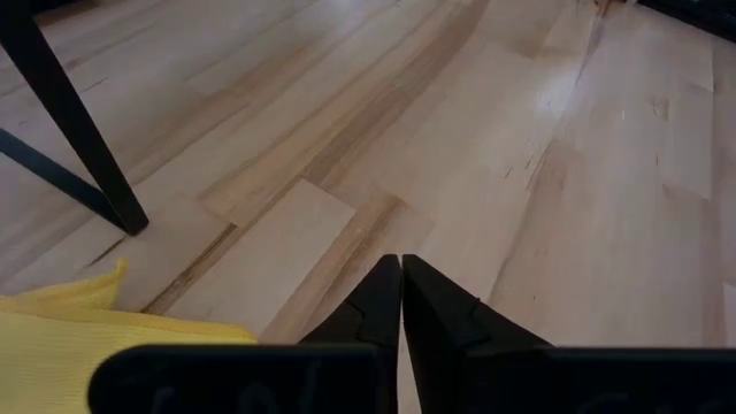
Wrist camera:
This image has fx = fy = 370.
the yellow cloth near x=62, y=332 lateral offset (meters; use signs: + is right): -0.130
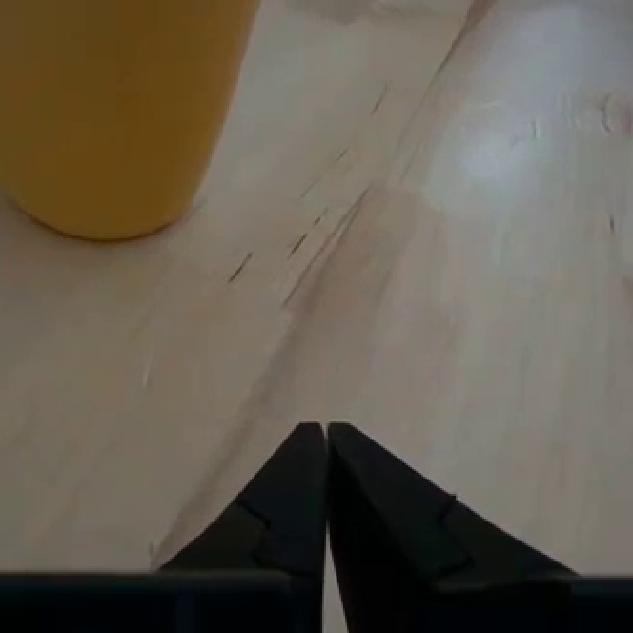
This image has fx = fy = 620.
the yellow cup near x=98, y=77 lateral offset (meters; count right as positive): -0.047
